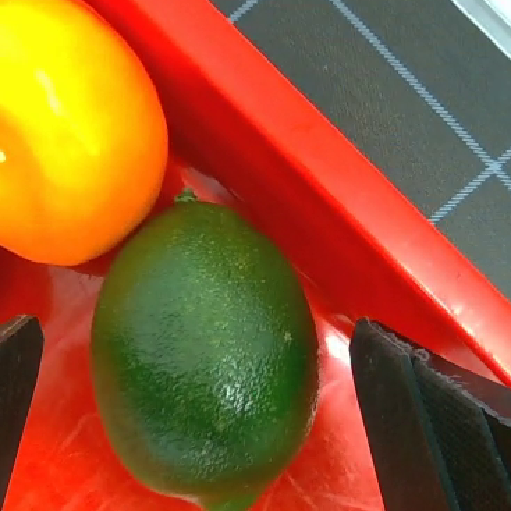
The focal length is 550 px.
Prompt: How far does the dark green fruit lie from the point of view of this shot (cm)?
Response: 13.8 cm

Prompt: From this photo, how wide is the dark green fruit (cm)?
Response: 7.0 cm

